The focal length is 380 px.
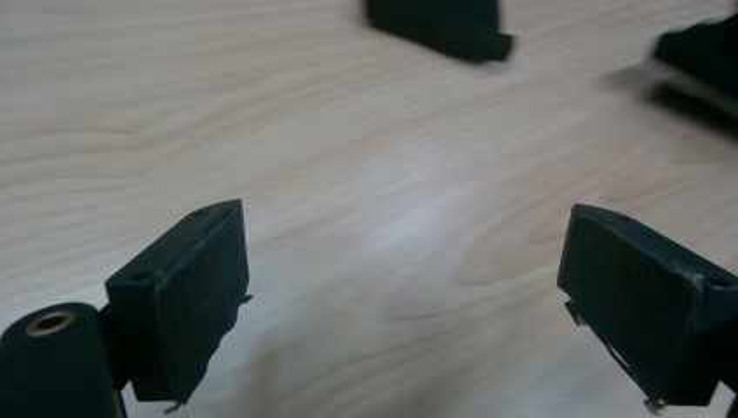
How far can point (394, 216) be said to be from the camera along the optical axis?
14.8 centimetres

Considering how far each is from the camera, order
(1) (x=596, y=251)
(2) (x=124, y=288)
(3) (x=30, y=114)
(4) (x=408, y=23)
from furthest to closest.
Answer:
(4) (x=408, y=23)
(3) (x=30, y=114)
(1) (x=596, y=251)
(2) (x=124, y=288)

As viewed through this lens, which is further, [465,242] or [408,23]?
[408,23]

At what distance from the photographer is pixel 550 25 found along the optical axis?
27.0 centimetres

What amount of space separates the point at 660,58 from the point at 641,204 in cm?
10.3

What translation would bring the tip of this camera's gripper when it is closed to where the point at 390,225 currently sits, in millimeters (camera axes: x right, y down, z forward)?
(-1, -1, 32)

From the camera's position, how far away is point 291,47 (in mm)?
210

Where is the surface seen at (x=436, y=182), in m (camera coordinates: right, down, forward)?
(0.029, -0.012, 0.162)

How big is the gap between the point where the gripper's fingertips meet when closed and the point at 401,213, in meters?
0.037

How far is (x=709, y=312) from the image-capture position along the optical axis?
6.1 centimetres

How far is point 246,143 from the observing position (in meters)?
0.162

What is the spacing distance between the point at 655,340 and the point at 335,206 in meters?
0.106

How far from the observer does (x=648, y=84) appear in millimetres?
237

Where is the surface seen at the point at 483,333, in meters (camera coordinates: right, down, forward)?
(0.037, 0.041, 0.124)

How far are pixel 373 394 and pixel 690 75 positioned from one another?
0.234m

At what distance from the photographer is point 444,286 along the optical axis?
0.434 feet

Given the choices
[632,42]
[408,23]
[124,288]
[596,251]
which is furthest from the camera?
[632,42]

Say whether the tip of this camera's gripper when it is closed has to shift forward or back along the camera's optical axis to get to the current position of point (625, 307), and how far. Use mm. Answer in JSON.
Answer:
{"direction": "back", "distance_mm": 38}

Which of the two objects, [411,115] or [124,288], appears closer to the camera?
[124,288]

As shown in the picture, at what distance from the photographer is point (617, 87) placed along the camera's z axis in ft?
0.750

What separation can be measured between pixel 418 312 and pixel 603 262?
0.060m

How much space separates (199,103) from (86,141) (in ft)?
0.156

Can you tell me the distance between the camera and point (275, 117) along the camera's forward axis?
0.174m

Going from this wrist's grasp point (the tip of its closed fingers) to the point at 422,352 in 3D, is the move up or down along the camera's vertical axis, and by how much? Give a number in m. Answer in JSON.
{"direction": "down", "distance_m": 0.037}

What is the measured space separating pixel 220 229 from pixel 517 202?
0.124m

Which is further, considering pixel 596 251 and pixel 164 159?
pixel 164 159

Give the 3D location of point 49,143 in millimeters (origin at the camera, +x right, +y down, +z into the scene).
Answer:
(-127, -26, 149)
